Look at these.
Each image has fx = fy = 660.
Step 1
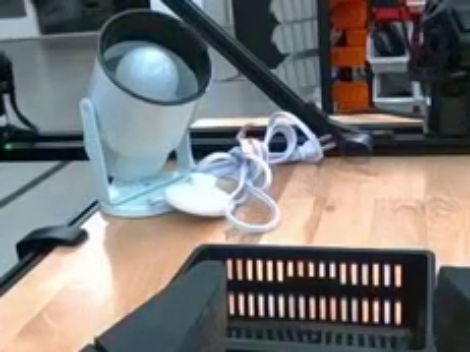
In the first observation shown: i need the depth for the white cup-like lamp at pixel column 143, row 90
60.0 centimeters
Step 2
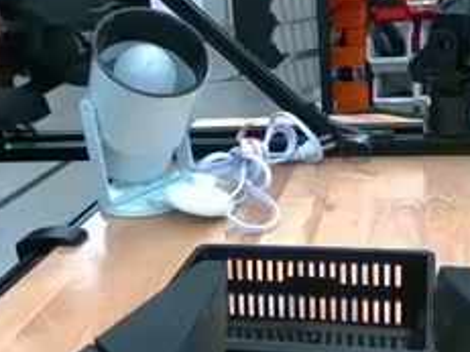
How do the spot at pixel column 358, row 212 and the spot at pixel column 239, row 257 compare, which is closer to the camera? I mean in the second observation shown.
the spot at pixel column 239, row 257
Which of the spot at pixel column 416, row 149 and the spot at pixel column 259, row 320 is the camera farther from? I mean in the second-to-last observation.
the spot at pixel column 416, row 149
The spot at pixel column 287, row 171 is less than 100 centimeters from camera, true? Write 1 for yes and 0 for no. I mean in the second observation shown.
1
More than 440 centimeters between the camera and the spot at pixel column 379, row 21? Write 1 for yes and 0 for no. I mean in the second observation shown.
0
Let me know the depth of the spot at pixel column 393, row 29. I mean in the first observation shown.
253.4 centimeters
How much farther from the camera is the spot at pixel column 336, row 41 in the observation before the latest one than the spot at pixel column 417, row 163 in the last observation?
206.6 centimeters
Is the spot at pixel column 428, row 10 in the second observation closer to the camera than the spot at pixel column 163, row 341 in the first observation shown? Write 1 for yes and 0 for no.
0
